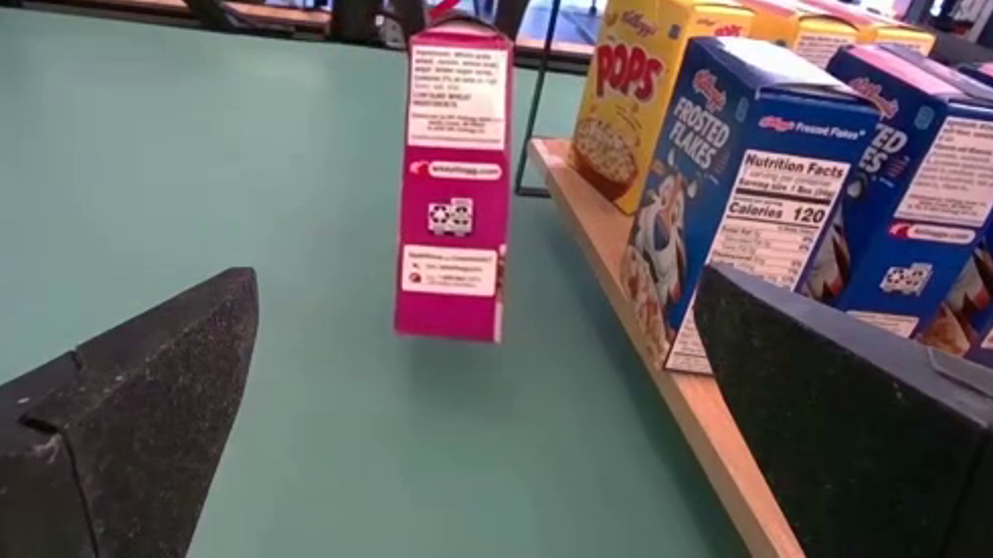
Question: If the image is split into two equal columns numbered 0 and 1 from the right, which holds the yellow box at (662, 13), column 1 or column 0? Format: JSON
Answer: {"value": "column 0"}

Question: If the robot was trying to centre the blue cereal box at (769, 126), did its aim overshoot to the left? Format: JSON
Answer: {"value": "yes"}

Question: After a horizontal flip of this frame, like a selfie preview, where would the yellow box at (662, 13) appear: left or right? Format: JSON
Answer: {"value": "left"}

